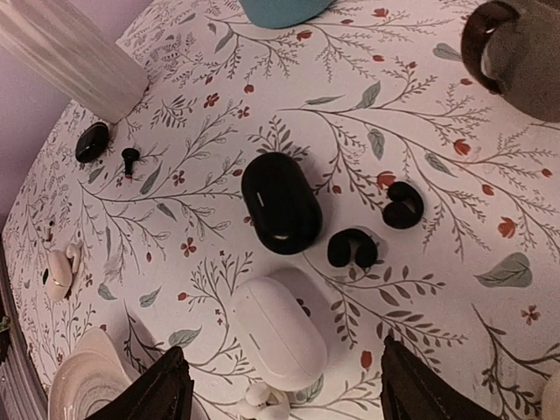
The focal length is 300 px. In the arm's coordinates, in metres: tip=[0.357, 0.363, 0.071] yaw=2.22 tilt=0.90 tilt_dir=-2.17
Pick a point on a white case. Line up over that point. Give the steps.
White case: at (281, 340)
Spot straight below the gripper: (321, 349)
Offset right in the picture ≈ -0.019 m
Offset up in the picture ≈ 0.005 m
Picture right, in the arm's axes = (cos(yaw), sin(yaw)) = (cos(2.22), sin(2.22)) = (-0.605, 0.797)
Picture up, in the arm's axes = (-sin(yaw), cos(yaw)) = (-0.797, -0.605)
Move = offset right × picture right + offset up × picture up = -0.019 × (-0.605, 0.797) + 0.005 × (-0.797, -0.605) = (0.008, -0.018) m
Target = tip + move = (0.357, 0.363) + (0.008, -0.018) = (0.365, 0.345) m
Distance to move = √(0.008² + (-0.018)²) = 0.01970 m
Lined up to begin with (within 0.02 m)? 0.01970 < 0.02, so yes
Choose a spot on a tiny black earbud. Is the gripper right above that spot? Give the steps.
Tiny black earbud: at (403, 213)
Spot straight below the gripper: (321, 349)
Offset right in the picture ≈ 0.047 m
Offset up in the picture ≈ 0.066 m
Picture right, in the arm's axes = (cos(yaw), sin(yaw)) = (cos(2.22), sin(2.22)) = (-0.605, 0.797)
Picture up, in the arm's axes = (-sin(yaw), cos(yaw)) = (-0.797, -0.605)
Move = offset right × picture right + offset up × picture up = 0.047 × (-0.605, 0.797) + 0.066 × (-0.797, -0.605) = (-0.081, -0.002) m
Target = tip + move = (0.357, 0.363) + (-0.081, -0.002) = (0.276, 0.361) m
Distance to move = √((-0.081)² + (-0.002)²) = 0.081 m
Lined up (within 0.02 m)? 0.081 ≥ 0.02, so no
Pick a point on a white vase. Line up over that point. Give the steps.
White vase: at (59, 24)
Spot straight below the gripper: (321, 349)
Offset right in the picture ≈ -0.199 m
Offset up in the picture ≈ 0.257 m
Picture right, in the arm's axes = (cos(yaw), sin(yaw)) = (cos(2.22), sin(2.22)) = (-0.605, 0.797)
Picture up, in the arm's axes = (-sin(yaw), cos(yaw)) = (-0.797, -0.605)
Move = offset right × picture right + offset up × picture up = -0.199 × (-0.605, 0.797) + 0.257 × (-0.797, -0.605) = (-0.084, -0.314) m
Target = tip + move = (0.357, 0.363) + (-0.084, -0.314) = (0.273, 0.049) m
Distance to move = √((-0.084)² + (-0.314)²) = 0.325 m
Lined up to begin with (within 0.02 m)? 0.325 ≥ 0.02, so no
